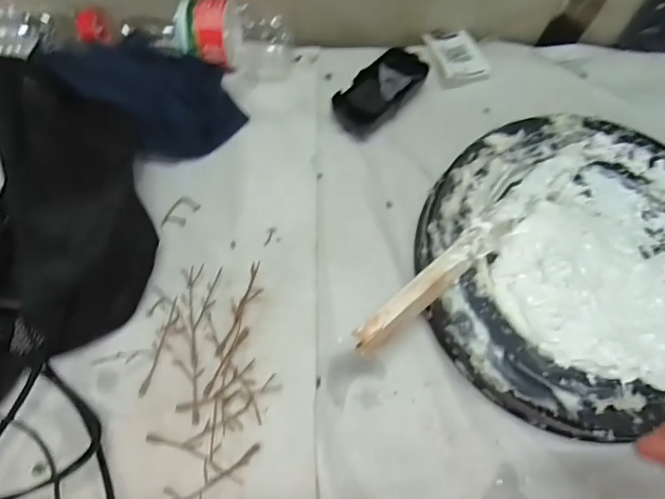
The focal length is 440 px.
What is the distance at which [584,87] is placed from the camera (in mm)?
481

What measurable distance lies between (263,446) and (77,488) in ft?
0.467

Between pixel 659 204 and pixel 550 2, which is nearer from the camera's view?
pixel 659 204

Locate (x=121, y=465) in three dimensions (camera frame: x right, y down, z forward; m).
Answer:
(-0.164, 0.168, 0.343)

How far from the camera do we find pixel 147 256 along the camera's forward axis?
38.4cm

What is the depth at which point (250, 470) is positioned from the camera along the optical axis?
1.117 feet

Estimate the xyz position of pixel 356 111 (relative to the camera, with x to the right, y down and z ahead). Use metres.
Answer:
(0.024, -0.139, 0.444)

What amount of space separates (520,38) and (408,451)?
46.6 cm

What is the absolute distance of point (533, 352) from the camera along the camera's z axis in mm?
333

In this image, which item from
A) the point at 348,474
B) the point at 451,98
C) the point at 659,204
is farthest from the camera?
the point at 451,98

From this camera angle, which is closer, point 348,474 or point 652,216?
point 348,474

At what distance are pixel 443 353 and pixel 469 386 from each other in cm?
3.3

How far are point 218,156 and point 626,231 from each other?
38.4 cm

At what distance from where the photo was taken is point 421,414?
356 millimetres

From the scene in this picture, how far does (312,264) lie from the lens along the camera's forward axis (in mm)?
400

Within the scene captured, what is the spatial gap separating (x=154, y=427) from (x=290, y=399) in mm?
109

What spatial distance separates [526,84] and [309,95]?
23.3 centimetres

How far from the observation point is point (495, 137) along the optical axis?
1.336ft

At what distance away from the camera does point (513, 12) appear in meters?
0.480

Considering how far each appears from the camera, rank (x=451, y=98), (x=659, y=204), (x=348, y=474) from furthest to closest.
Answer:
(x=451, y=98)
(x=659, y=204)
(x=348, y=474)

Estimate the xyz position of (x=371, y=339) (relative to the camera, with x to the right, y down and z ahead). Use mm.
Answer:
(26, 61, 299)

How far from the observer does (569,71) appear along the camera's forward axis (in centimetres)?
49.7
